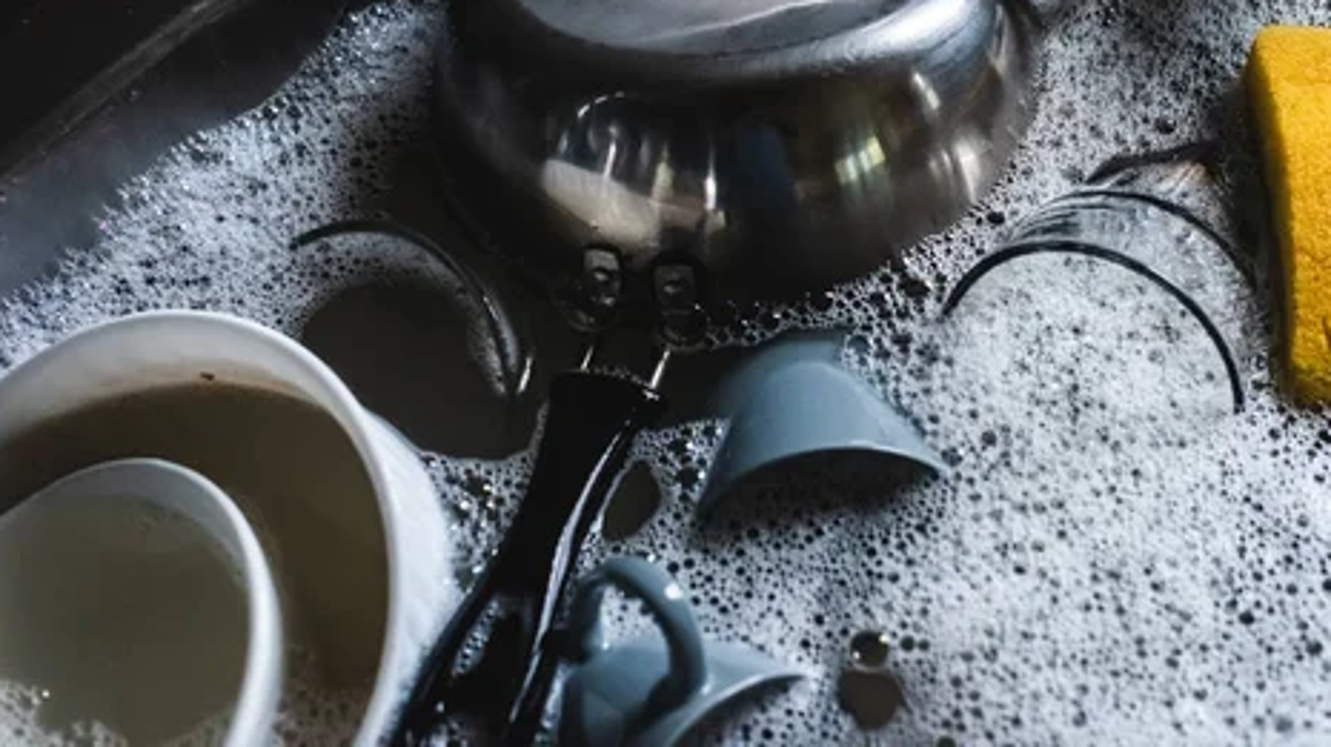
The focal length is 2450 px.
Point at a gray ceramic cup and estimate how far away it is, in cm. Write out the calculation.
Position in the image: (802, 413)
Edges: (714, 413), (908, 422)
Size in pixels = sqrt((908 - 714)**2 + (422 - 413)**2) = 194 px
Real size ~ 5.9 cm
Depth = focal length * real size / size in pixels = 2450 * 5.9 / 194 = 74.5 cm
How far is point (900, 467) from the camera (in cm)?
76.3
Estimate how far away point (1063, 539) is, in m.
0.756
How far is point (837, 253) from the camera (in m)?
0.791
